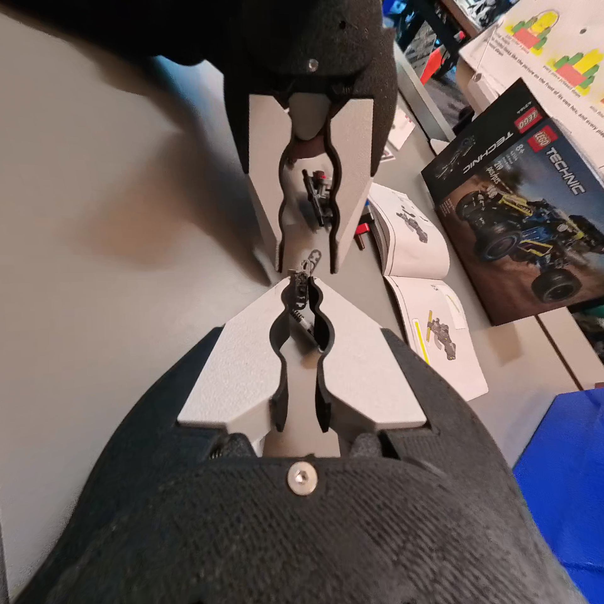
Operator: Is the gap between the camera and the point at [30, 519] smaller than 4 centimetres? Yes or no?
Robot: No
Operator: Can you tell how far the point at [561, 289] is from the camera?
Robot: 27.2 centimetres
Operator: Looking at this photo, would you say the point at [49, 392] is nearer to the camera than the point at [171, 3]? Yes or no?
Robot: Yes
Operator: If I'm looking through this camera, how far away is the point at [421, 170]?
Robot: 41.4 centimetres
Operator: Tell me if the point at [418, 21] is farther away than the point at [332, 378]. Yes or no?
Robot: Yes
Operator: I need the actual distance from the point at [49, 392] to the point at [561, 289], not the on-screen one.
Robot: 42.5 centimetres
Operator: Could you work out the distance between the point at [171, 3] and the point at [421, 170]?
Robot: 37.2 centimetres
